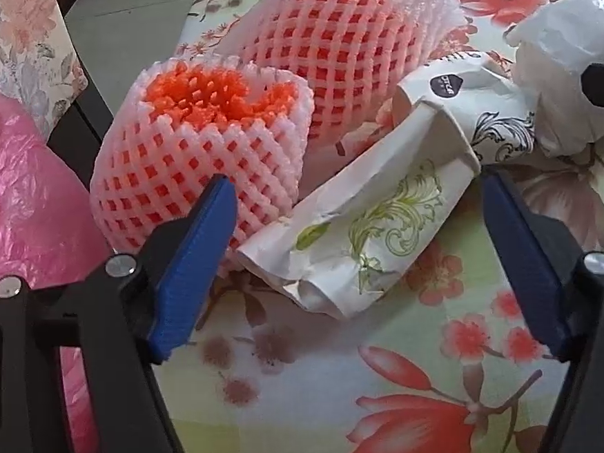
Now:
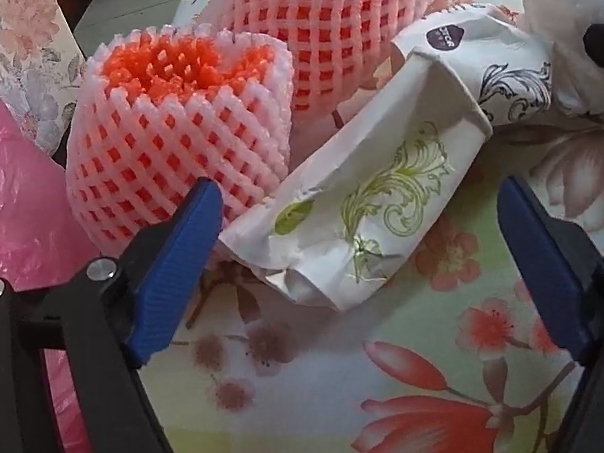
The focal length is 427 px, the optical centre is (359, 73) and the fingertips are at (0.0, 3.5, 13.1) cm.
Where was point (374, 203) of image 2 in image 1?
[378, 226]
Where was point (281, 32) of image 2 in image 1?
[301, 68]
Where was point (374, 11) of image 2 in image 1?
[385, 56]
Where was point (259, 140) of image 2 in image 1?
[280, 166]
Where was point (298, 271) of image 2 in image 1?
[311, 282]
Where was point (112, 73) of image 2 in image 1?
[157, 100]
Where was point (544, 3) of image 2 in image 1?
[532, 58]
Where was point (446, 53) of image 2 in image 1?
[447, 100]
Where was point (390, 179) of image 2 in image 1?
[392, 206]
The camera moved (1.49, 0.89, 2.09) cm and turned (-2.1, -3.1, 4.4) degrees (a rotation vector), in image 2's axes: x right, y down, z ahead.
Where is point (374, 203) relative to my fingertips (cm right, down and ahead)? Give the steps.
Same point in image 1: (378, 226)
Lens distortion: small
Without the rotation = (378, 226) rotated by (2.1, 3.1, -4.4) degrees = (412, 206)
Shift in x = 412 - 374 = 38 px
Pixels from centre = 412 - 359 = 53 px
Depth = (focal length × move right - pixels from centre × move ahead) / shift = (427 × 1.49 - 53 × 2.09) / 38 = (636.23 - 110.77) / 38 = 525.46 / 38 = 13.8 cm
Right of the camera = (x - centre x) × depth / focal length = (374 - 359) × 13.8 / 427 = 0.5 cm
Down from the camera = (y - centre y) × depth / focal length = (203 - 73) × 13.8 / 427 = 4.2 cm
From the fingertips = (right, down, depth) - fingertips = (0.5, 4.2, 13.8) - (0.0, 3.5, 13.1) = (0.5, 0.7, 0.7) cm
Would closing now pinch that exact spot? maybe
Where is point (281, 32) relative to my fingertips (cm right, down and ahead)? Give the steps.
Same point in image 1: (301, 68)
Lens distortion: small
Without the rotation = (301, 68) rotated by (2.1, 3.1, -4.4) degrees = (324, 56)
Shift in x = 324 - 281 = 43 px
Pixels from centre = 324 - 359 = -35 px
Depth = (focal length × move right - pixels from centre × move ahead) / shift = (427 × 1.49 - (-35) × 2.09) / 43 = (636.23 - (-73.15)) / 43 = 709.38 / 43 = 16.5 cm
Right of the camera = (x - centre x) × depth / focal length = (281 - 359) × 16.5 / 427 = -3.0 cm
Down from the camera = (y - centre y) × depth / focal length = (32 - 73) × 16.5 / 427 = -1.6 cm
From the fingertips = (right, down, depth) - fingertips = (-3.0, -1.6, 16.5) - (0.0, 3.5, 13.1) = (-3.0, -5.1, 3.4) cm
Would closing now pinch that exact spot? no
